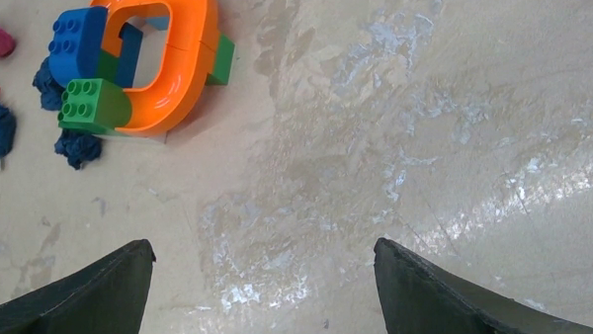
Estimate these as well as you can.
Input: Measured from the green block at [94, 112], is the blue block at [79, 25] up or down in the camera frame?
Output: Up.
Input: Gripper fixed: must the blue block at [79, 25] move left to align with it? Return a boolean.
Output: False
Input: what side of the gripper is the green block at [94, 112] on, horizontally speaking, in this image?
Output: Left.
